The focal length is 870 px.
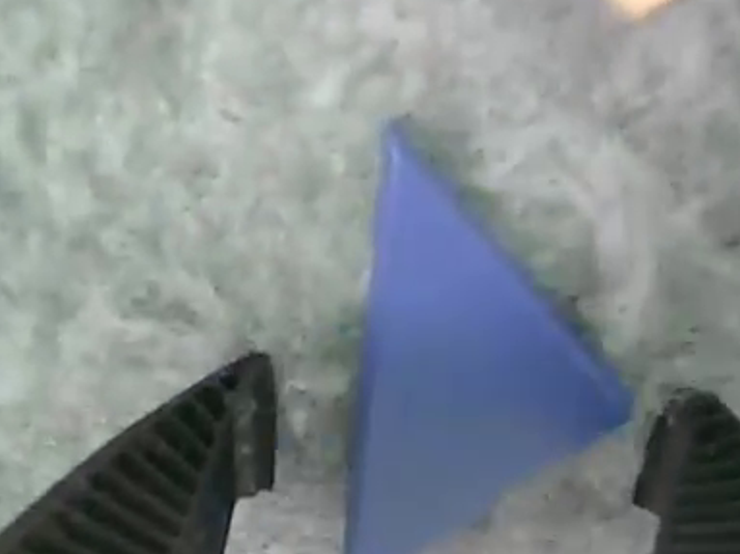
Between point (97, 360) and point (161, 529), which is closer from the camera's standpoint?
point (161, 529)

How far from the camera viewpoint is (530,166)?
0.104m

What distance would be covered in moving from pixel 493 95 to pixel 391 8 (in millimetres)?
15

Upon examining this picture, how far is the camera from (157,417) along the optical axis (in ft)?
0.345

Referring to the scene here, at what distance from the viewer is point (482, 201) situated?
106 millimetres

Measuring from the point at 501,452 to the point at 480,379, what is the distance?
0.012 metres

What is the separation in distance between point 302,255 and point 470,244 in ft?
0.070

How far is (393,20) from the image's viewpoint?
3.77 inches

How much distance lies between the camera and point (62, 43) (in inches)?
3.78

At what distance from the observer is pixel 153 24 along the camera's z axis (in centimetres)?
9.5

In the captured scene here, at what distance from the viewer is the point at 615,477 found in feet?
0.414

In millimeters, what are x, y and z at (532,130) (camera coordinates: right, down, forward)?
(19, -17, 102)

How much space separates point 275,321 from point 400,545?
3.8 centimetres

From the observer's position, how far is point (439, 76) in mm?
99

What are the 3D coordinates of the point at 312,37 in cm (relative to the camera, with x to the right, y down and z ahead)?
(-0.6, -2.7, 9.6)

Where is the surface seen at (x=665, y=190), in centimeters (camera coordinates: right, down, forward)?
(3.5, -1.0, 10.6)

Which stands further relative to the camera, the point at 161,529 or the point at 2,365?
the point at 2,365

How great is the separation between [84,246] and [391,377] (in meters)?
0.042

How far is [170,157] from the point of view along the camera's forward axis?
103 millimetres

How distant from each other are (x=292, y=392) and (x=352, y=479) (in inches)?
0.58
